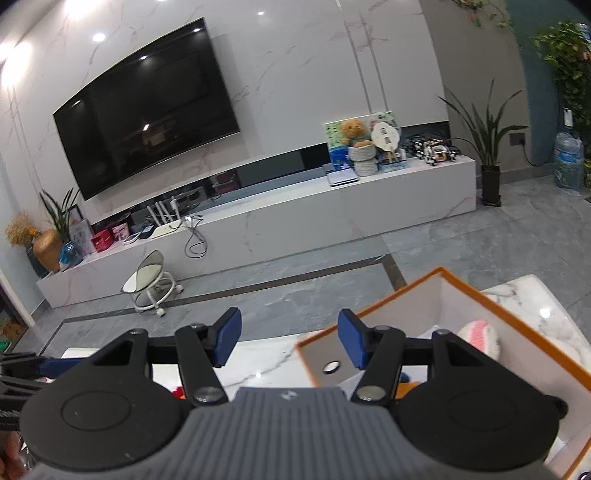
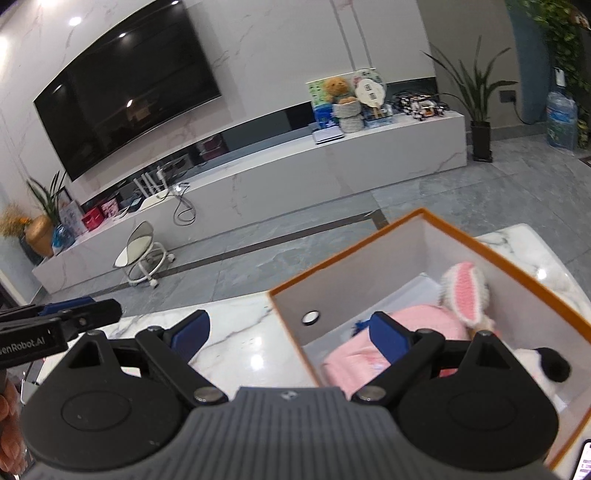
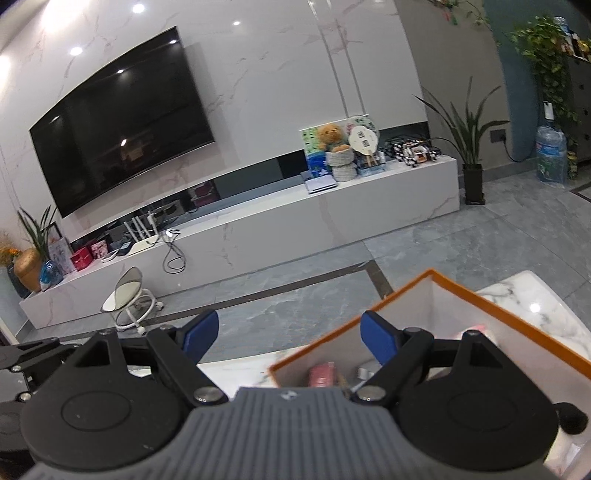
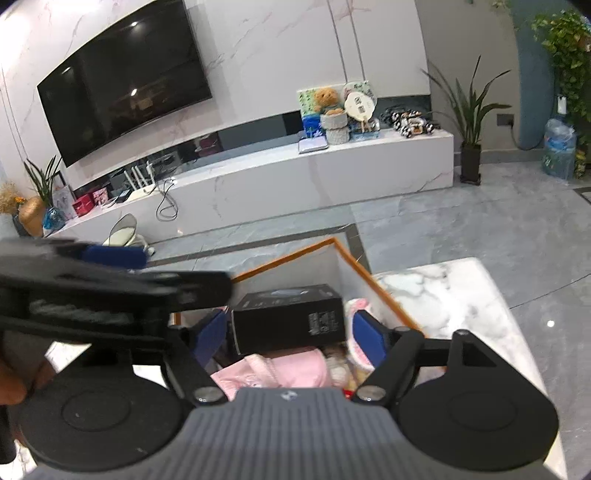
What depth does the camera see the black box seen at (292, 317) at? approximately 0.24 m
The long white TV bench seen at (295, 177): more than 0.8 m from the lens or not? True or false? true
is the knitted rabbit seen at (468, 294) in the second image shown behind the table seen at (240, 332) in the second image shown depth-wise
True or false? false
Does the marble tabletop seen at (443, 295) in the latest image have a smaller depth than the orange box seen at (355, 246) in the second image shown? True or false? false
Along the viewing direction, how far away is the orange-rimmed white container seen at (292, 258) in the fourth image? approximately 0.34 m
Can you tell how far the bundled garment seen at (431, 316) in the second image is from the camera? approximately 0.22 m
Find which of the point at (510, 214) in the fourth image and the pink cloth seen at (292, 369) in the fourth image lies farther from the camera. the point at (510, 214) in the fourth image
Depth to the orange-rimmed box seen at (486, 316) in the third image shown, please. approximately 0.23 m
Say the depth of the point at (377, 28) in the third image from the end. approximately 1.09 m
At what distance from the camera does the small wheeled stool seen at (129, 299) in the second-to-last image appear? approximately 1.25 m
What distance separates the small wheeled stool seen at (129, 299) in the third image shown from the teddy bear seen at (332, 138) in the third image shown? approximately 1.34 m
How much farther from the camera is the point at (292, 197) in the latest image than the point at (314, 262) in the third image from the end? 0.32 m
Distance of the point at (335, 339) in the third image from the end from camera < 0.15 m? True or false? false
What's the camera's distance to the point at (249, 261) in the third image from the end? approximately 1.27 m
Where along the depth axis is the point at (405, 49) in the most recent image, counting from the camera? approximately 1.14 m
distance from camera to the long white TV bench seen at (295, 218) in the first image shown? approximately 1.42 m
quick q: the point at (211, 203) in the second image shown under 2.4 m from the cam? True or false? true
